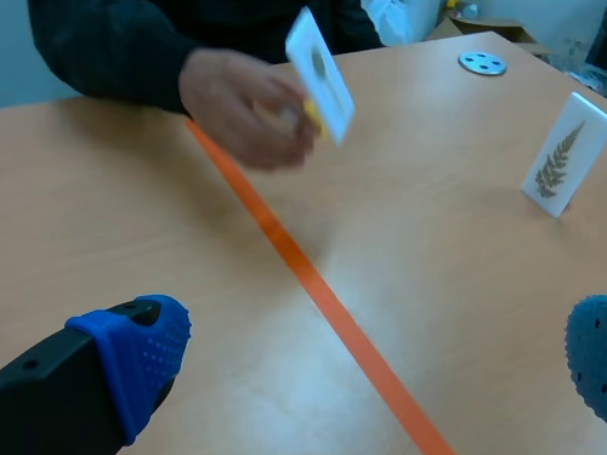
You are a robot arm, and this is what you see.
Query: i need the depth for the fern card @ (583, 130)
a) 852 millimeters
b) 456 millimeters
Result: b
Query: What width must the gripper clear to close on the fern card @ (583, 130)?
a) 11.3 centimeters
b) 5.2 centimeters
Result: b
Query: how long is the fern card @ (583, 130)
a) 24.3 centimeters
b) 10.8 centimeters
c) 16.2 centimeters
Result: b
